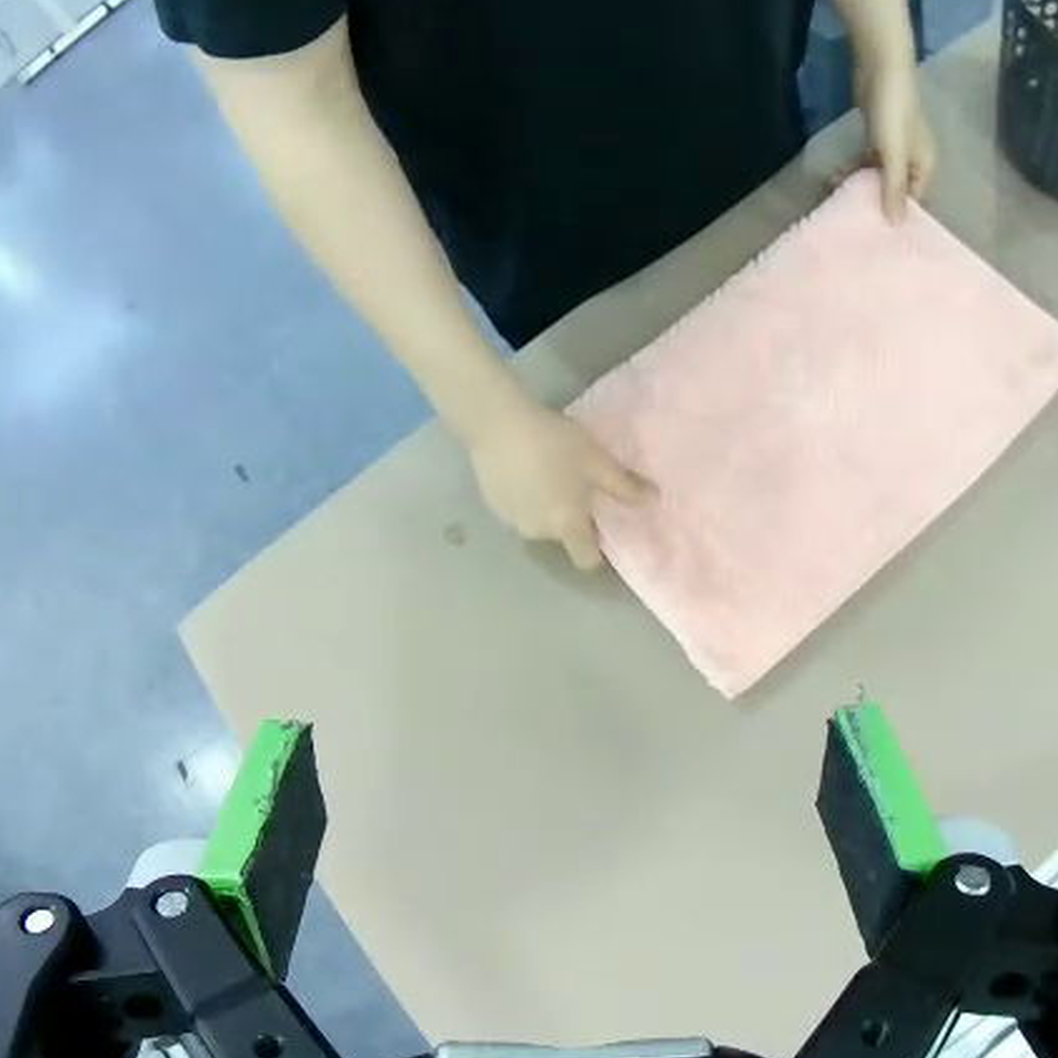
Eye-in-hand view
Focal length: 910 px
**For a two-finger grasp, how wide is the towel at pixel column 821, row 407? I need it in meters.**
0.261 meters

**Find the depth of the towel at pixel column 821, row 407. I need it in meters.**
0.713 meters

